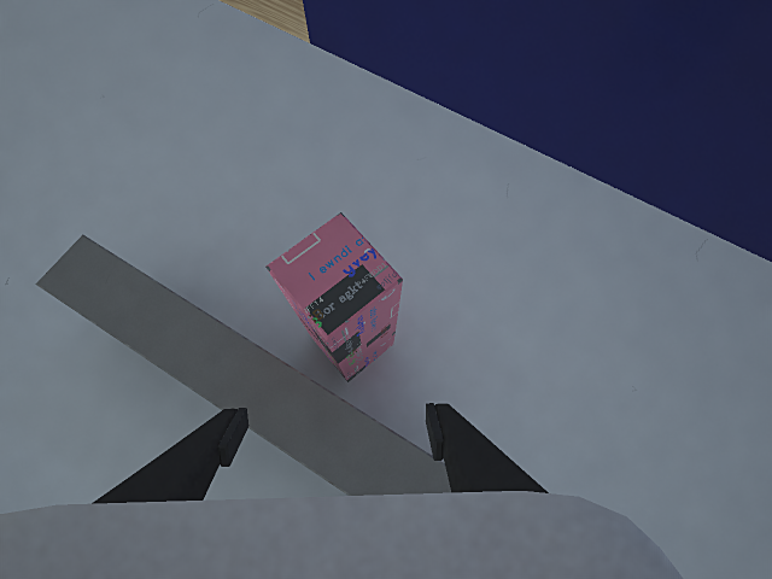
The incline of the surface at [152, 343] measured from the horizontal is 0 deg.
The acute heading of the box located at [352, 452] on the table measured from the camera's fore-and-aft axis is 61 deg.
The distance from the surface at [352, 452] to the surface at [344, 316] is 6.2cm.
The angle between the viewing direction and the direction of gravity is 20 deg.
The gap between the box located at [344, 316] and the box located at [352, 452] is 1.1cm.
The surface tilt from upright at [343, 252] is 90 deg.
